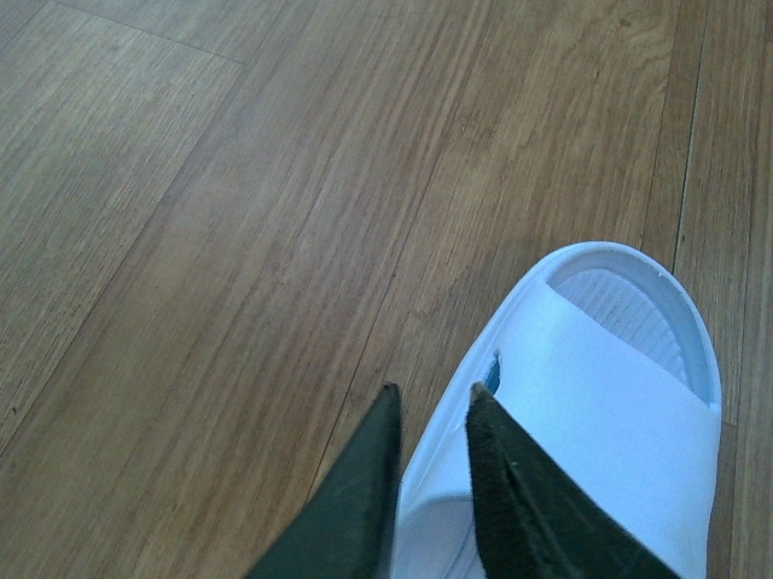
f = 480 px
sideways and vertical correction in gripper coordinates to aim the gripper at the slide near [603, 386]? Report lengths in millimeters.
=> 60 millimeters right / 32 millimeters down
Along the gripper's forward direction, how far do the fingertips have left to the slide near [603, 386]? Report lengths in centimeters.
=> About 3.9 centimeters
